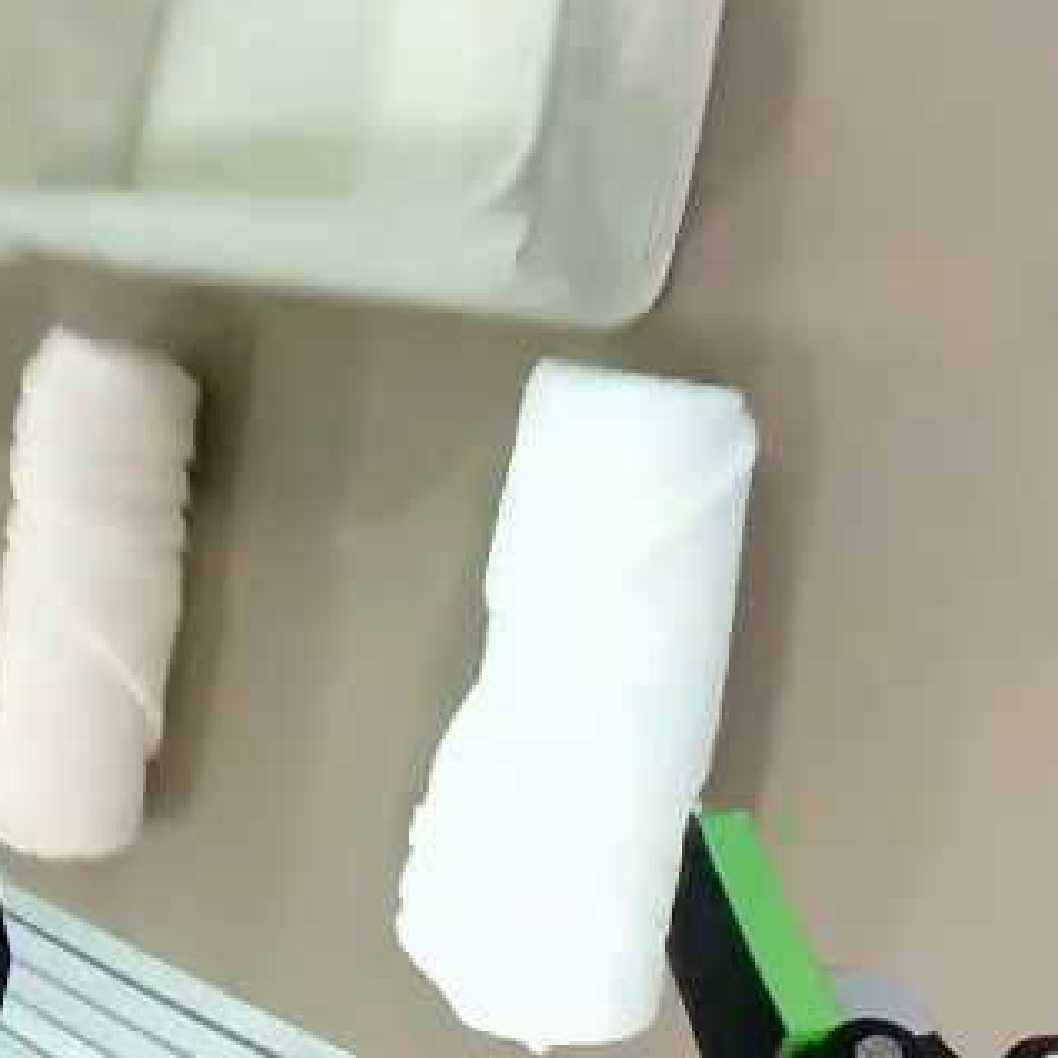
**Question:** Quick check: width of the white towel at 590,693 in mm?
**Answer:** 77

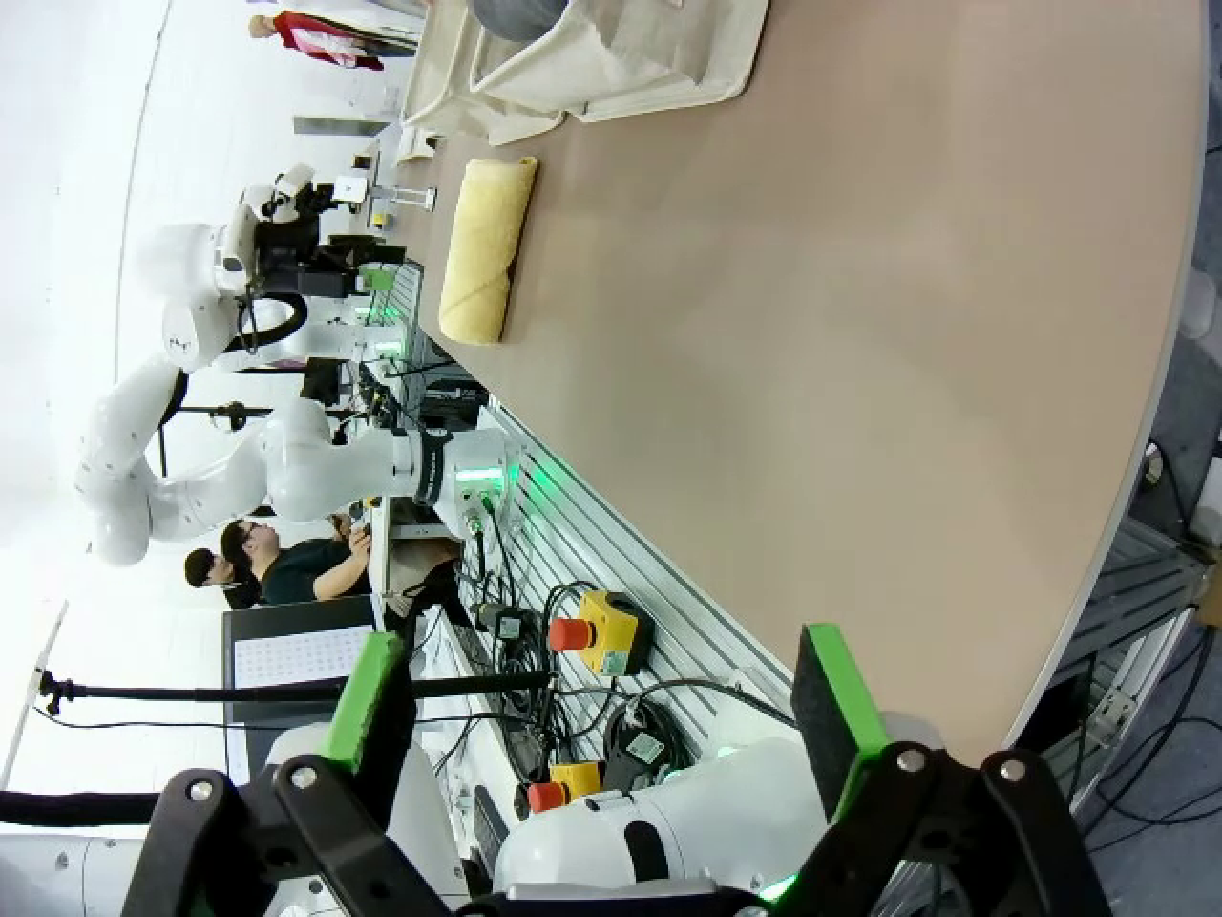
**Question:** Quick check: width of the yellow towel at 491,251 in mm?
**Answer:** 77

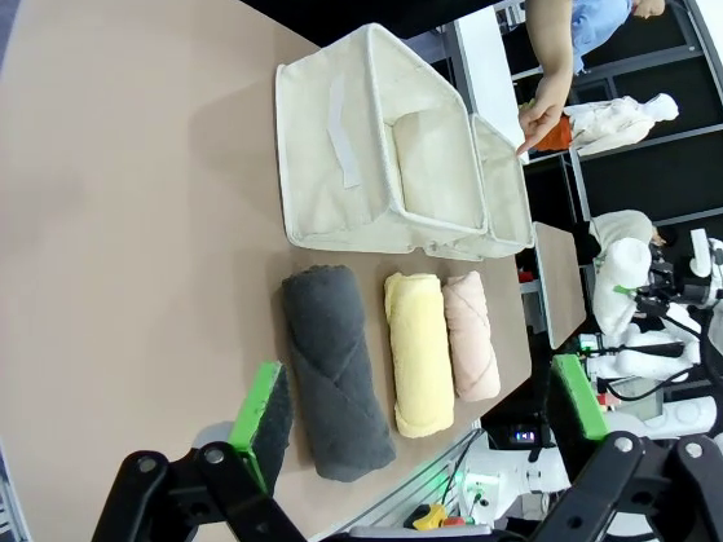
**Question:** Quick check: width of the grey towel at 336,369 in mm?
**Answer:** 75

